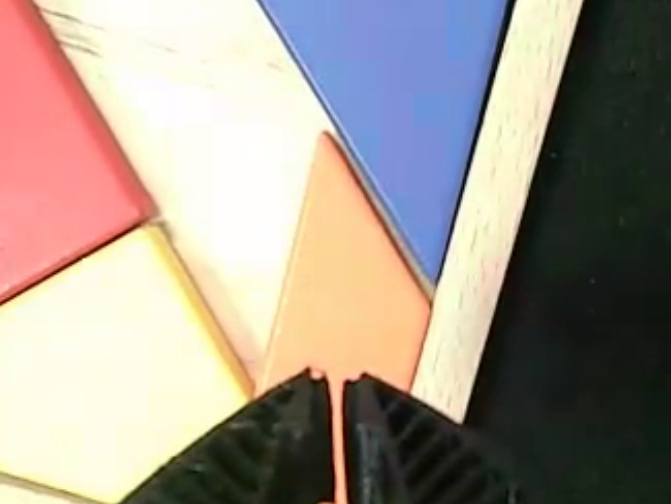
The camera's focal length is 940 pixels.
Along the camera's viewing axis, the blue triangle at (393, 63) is 157 millimeters out.
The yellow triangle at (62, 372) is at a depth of 171 millimeters.
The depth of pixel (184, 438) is 170 millimeters.
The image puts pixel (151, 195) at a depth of 169 millimeters.
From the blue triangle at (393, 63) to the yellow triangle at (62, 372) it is 80 millimeters.
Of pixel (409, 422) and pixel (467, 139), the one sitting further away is pixel (467, 139).
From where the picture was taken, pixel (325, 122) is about 162 millimeters away.
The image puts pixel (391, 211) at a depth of 160 millimeters.
